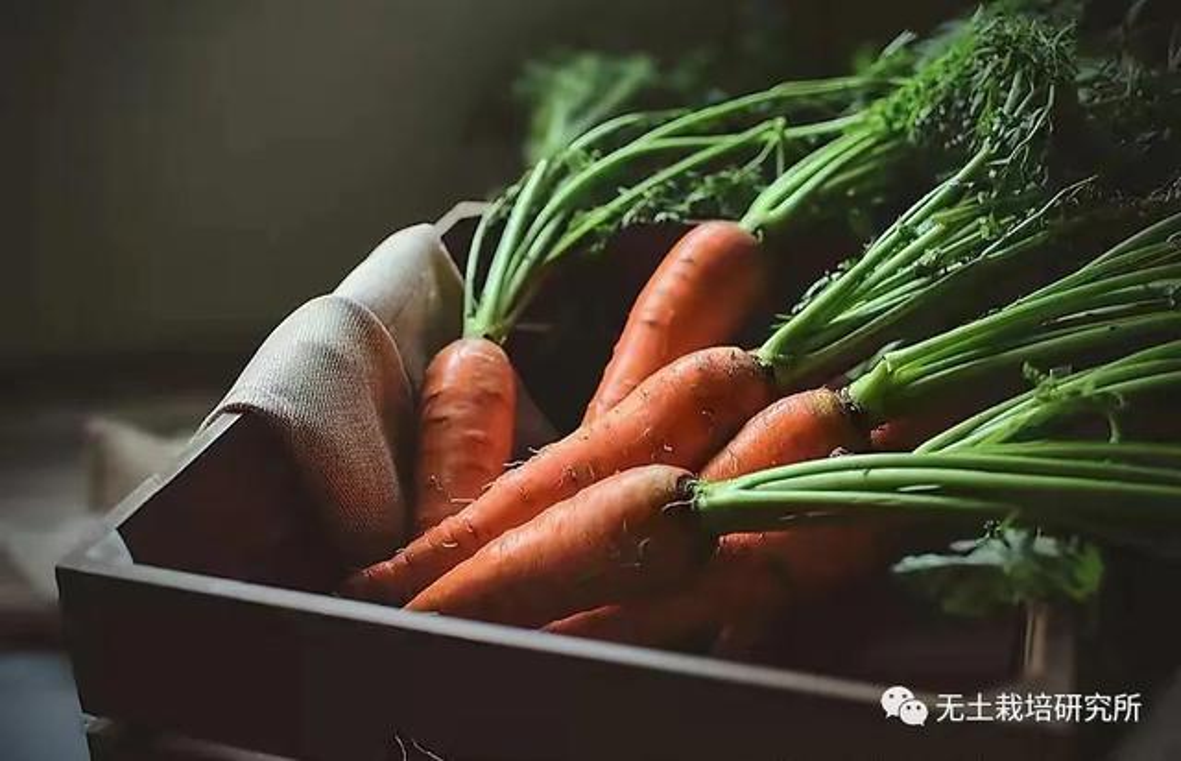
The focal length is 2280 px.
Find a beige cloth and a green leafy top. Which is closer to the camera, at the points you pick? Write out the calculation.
Beige cloth: at (364, 388), depth ≈ 90.5 cm
Green leafy top: at (1006, 571), depth ≈ 75.0 cm
Compare the depths: 75.0 < 90.5
Answer: green leafy top
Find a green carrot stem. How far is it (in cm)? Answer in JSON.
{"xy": [864, 266], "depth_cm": 90.8}
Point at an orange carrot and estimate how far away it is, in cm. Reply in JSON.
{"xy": [587, 459], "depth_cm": 88.1}
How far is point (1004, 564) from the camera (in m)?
0.75
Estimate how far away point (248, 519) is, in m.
0.86
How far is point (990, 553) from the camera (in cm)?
75.7
